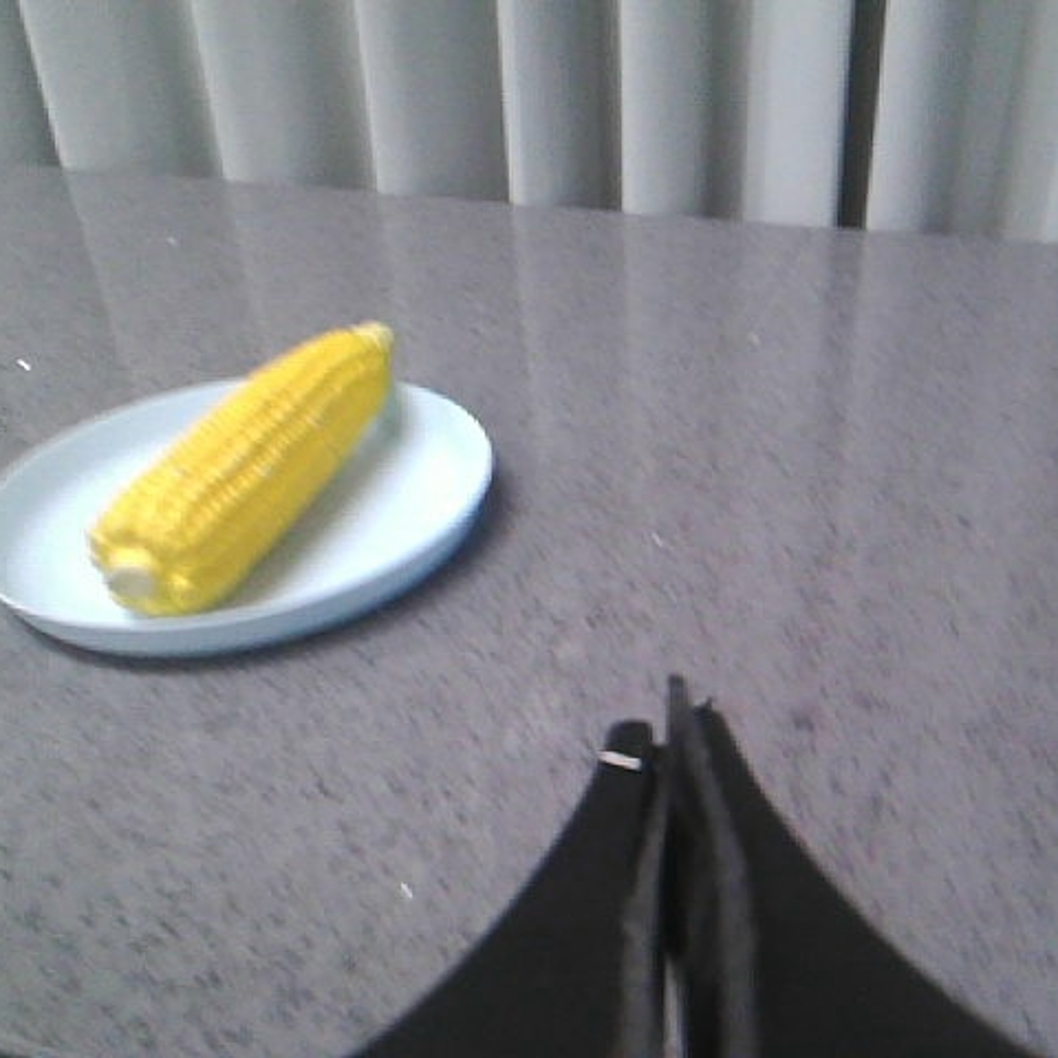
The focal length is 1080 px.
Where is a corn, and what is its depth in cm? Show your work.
Pixel: (177, 541)
Opposite edges: (206, 415), (300, 514)
Apparent span = sqrt((300 - 206)^2 + (514 - 415)^2) = 137 px
True span ≈ 4.8 cm
Depth = focal length * true span / apparent span = 1080 * 4.8 / 137 = 37.8 cm
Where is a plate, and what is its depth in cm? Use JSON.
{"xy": [391, 516], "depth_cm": 41.9}
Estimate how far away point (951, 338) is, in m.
0.572
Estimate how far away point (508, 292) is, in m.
0.638
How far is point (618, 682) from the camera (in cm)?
34.1
